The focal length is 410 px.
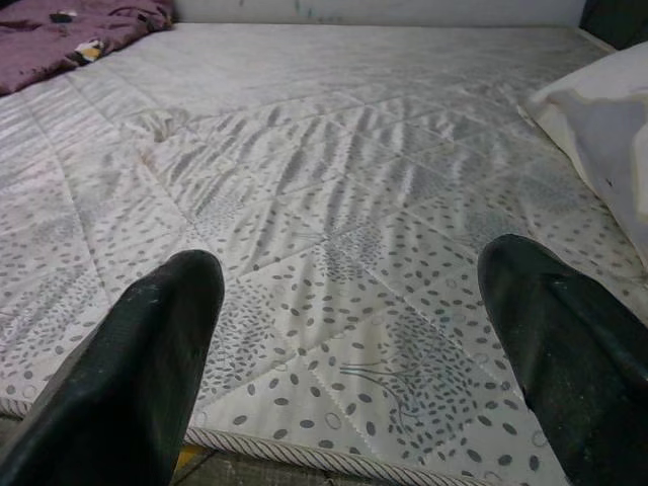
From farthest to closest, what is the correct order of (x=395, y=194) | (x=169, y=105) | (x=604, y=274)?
(x=169, y=105)
(x=395, y=194)
(x=604, y=274)

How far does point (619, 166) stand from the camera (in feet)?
1.313

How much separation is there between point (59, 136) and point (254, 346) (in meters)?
0.540

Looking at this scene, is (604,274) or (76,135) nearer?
(604,274)

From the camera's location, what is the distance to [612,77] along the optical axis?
0.473m

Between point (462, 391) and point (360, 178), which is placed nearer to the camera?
point (462, 391)

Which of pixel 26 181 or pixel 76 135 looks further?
pixel 76 135

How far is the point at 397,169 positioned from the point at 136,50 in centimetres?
89.9

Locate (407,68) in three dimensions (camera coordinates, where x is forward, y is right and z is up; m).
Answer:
(0.885, 0.177, 0.376)

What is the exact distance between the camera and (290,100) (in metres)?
0.731

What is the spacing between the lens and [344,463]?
9.45 inches

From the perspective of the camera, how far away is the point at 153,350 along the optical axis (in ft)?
0.210

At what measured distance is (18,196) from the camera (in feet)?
1.597

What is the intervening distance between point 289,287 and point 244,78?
24.86 inches

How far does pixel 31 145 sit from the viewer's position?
0.605m

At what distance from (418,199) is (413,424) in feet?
0.878

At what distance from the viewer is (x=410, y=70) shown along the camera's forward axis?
87.1 centimetres

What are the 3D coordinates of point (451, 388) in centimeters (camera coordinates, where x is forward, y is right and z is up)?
(27.5, 8.4, -9.8)

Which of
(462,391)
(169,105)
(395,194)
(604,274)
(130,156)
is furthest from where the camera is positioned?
(169,105)

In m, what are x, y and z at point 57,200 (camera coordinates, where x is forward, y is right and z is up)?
(0.476, -0.311, 0.048)

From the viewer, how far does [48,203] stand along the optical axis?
1.556ft

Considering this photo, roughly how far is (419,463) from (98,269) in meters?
0.314

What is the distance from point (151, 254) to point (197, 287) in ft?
1.089
